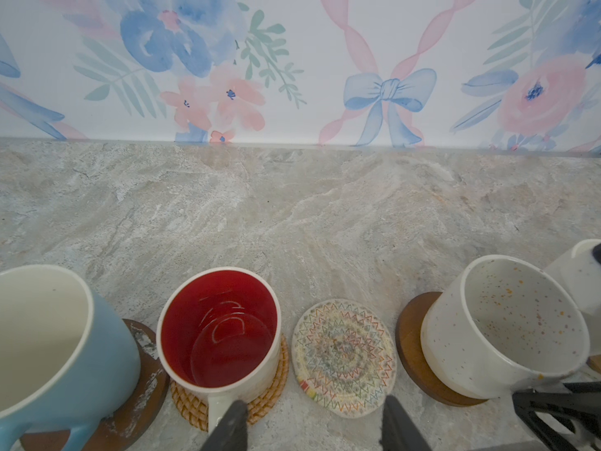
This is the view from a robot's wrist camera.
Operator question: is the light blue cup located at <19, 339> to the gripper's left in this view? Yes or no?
yes
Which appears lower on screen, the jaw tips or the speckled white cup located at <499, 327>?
the jaw tips
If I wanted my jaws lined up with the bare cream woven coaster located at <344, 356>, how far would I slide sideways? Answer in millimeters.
36 to the right
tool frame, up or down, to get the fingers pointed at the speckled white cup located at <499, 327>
down
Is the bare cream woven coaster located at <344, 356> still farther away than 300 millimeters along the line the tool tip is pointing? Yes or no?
no
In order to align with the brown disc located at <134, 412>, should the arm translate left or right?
left
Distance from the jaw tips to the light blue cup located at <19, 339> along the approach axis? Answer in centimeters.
8.6
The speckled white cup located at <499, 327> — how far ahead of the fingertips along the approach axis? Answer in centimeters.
14.6
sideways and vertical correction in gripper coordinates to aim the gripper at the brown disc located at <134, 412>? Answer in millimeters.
140 to the left and 120 down
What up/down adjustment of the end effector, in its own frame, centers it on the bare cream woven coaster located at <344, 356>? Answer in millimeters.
116 down
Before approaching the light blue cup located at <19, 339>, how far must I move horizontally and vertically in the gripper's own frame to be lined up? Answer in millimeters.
196 to the left and 45 down
